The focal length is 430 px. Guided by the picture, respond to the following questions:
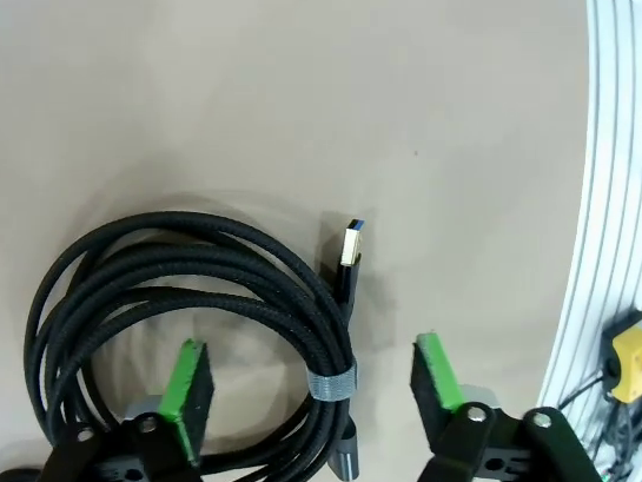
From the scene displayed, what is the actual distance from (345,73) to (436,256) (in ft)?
0.248

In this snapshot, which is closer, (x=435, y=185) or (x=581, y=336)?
(x=435, y=185)

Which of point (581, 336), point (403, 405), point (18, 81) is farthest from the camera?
point (581, 336)

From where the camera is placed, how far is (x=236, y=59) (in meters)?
0.124

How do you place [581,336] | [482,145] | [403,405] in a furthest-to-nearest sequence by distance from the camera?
[581,336] > [403,405] > [482,145]

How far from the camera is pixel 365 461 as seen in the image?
18.9 cm

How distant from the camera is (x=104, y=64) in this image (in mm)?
115

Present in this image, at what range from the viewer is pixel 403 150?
0.144 metres

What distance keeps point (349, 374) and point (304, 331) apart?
0.022 metres

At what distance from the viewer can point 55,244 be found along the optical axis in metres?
0.128

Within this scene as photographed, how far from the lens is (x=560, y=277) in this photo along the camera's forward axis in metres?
0.178

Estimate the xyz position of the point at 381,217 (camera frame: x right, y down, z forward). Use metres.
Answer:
(0.021, -0.008, 0.150)

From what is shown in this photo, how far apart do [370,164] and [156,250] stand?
76 millimetres

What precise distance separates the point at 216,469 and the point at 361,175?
0.135 m

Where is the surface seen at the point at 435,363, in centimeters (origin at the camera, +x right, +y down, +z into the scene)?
(3.5, 3.8, 12.5)

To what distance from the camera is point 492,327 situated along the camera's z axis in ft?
0.582

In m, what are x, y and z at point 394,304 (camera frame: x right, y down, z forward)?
(0.028, 0.025, 0.163)

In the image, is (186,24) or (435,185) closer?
(186,24)

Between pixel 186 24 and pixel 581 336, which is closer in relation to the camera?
pixel 186 24

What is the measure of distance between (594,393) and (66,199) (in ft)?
1.931

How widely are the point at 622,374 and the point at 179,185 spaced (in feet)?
1.612

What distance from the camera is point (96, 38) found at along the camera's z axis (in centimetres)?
11.2

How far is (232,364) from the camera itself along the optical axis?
156 mm
